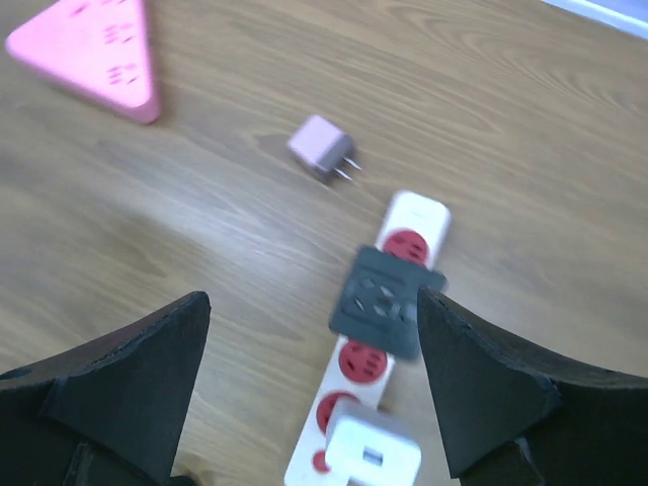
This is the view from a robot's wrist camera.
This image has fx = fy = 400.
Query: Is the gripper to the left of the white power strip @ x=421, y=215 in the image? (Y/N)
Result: Y
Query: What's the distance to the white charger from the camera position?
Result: 24.0 cm
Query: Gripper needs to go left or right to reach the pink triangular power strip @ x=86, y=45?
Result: left
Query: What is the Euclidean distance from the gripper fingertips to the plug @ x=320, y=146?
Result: 21.5 cm
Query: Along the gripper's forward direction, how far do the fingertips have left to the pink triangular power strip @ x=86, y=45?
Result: 29.0 cm
